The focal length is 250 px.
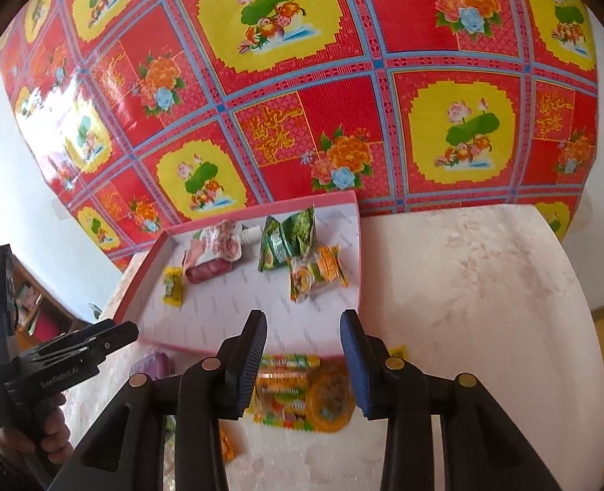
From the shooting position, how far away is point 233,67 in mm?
175

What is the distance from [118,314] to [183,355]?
0.388 feet

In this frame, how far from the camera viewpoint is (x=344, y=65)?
0.164 metres

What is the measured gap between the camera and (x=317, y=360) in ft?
0.460

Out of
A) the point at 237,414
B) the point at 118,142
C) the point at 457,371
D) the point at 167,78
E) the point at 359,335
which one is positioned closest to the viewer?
the point at 237,414

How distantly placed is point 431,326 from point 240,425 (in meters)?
0.162

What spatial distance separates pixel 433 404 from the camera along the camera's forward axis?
0.199 ft

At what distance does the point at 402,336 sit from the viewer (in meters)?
0.164

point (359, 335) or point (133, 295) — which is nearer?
point (359, 335)

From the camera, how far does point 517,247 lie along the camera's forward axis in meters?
0.169

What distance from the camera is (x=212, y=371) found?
2.78 inches

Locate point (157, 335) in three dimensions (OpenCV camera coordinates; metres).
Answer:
(-0.164, 0.101, 0.236)

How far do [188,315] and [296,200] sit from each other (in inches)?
6.84

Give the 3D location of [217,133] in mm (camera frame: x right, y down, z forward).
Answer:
(-86, -115, 227)

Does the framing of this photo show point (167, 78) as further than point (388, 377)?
Yes

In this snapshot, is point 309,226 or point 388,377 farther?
point 309,226

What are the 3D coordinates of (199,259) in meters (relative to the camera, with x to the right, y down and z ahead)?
(-0.113, 0.015, 0.257)

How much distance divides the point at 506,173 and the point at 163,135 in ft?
1.250

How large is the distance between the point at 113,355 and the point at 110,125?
0.296 metres

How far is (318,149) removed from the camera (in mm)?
228

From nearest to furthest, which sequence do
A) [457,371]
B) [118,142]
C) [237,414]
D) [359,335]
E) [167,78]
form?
1. [237,414]
2. [359,335]
3. [457,371]
4. [167,78]
5. [118,142]

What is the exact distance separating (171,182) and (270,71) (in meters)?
0.186

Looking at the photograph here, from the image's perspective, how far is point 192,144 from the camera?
238 mm
